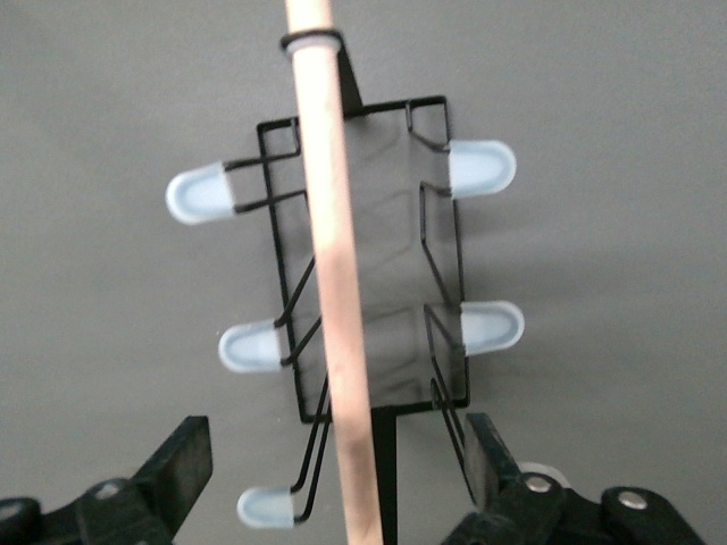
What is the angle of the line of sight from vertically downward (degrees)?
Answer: 11 degrees
